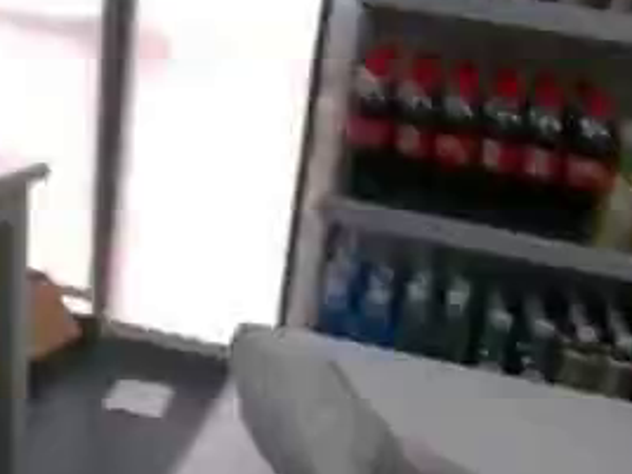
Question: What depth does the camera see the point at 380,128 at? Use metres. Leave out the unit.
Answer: 1.31

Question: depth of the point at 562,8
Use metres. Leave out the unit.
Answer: 1.22

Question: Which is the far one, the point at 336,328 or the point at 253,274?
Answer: point at 253,274

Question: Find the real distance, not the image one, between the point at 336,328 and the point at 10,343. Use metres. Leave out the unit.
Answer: 0.56

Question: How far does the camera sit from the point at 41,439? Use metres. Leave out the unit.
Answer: 1.71

